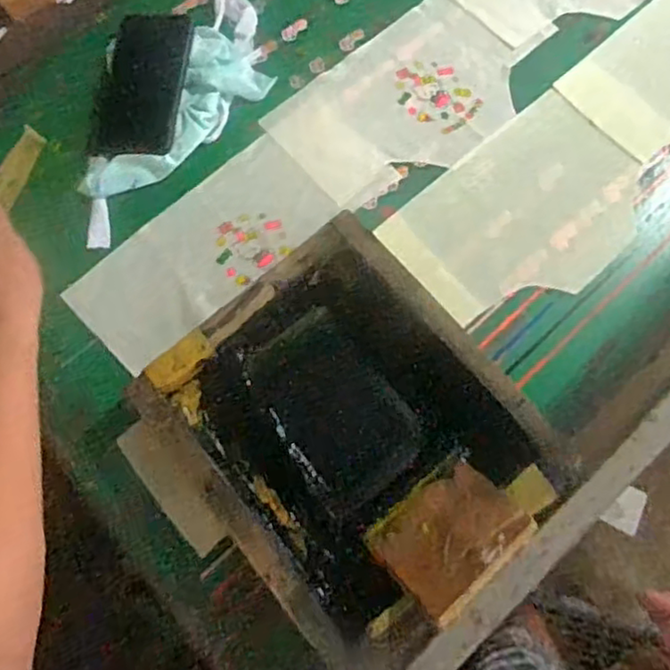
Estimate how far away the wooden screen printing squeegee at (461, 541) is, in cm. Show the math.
Edges: (405, 590), (505, 490)
True size ≈ 10.7 cm
Size in the image = √((505 - 405)² + (590 - 490)²) = 141 px
Focal length ≈ 660 px
Distance from the camera = focal length · true size / size in the image = 660 · 10.7 / 141 = 50.1 cm
